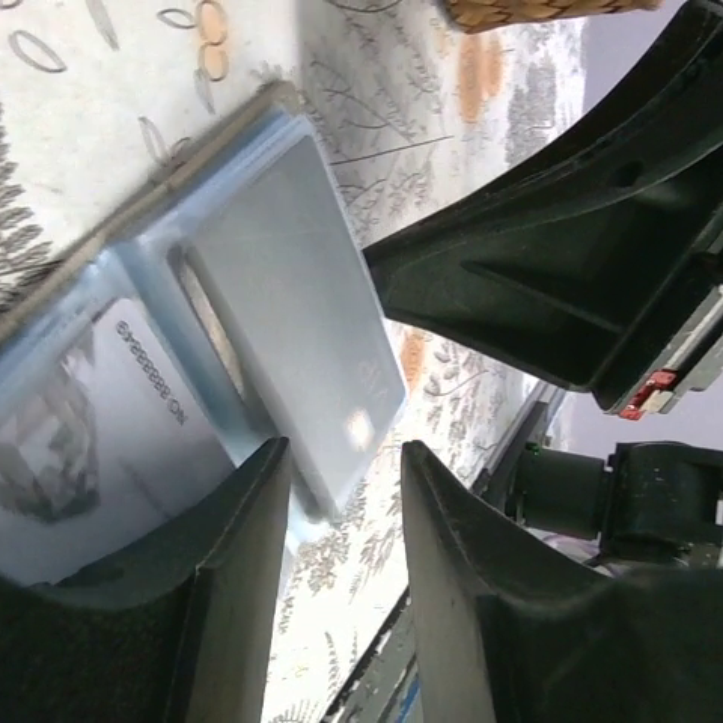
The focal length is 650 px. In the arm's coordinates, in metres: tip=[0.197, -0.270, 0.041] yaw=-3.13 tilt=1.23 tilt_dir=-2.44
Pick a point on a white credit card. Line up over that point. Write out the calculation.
White credit card: pixel (101, 458)
Going straight down, the gripper lands at: (300, 442)
Error right in the picture ≈ -0.057 m
Error up in the picture ≈ 0.015 m (as if seen from straight overhead; perspective puts the point's pixel below the landing spot)
Picture right, in the arm's axes = (cos(yaw), sin(yaw)) = (cos(-3.13), sin(-3.13)) = (-1.000, -0.012)
Picture up, in the arm's axes = (-sin(yaw), cos(yaw)) = (0.012, -1.000)
Move = error right × picture right + error up × picture up = -0.057 × (-1.000, -0.012) + 0.015 × (0.012, -1.000) = (0.057, -0.014) m
Goal = tip + move = (0.197, -0.270) + (0.057, -0.014) = (0.254, -0.284) m
Length of the move = √(0.057² + (-0.014)²) = 0.059 m
Lined up to begin with (within 0.02 m)? 0.059 ≥ 0.02, so no
